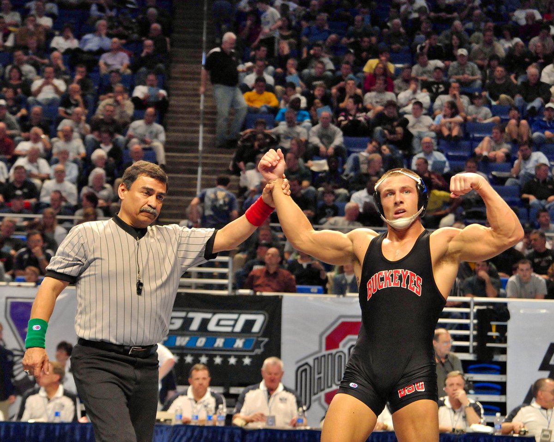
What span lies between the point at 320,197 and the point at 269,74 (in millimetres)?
3498

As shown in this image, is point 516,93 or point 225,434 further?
point 516,93

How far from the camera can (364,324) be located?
4.15 metres

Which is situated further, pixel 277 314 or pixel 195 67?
pixel 195 67

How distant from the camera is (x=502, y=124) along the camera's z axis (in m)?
12.7

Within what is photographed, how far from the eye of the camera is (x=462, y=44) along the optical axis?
591 inches

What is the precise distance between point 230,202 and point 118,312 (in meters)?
6.36

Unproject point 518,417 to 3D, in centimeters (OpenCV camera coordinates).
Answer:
(231, 188, 775)

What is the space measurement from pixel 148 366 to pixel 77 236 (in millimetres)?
761

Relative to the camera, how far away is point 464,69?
47.2 feet

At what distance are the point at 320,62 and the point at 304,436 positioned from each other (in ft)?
28.8

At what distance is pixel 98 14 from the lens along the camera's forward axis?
1559cm

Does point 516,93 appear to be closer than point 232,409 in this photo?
No

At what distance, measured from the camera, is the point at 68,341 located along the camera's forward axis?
9.09 meters

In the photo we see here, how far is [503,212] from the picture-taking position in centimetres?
395

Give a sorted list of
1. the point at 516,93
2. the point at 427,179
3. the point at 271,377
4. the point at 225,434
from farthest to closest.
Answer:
1. the point at 516,93
2. the point at 427,179
3. the point at 271,377
4. the point at 225,434

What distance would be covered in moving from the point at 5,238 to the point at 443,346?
5.65 m

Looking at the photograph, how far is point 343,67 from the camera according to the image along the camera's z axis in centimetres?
1385

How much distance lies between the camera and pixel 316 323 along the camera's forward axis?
9.08 m

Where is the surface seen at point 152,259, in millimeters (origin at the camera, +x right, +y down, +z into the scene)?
(-658, 202, 4289)

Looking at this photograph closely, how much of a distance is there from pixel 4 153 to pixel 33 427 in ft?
21.8

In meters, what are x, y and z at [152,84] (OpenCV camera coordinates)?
(-2.09, -2.29, 13.59)

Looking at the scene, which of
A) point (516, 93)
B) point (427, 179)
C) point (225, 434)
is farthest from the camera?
point (516, 93)
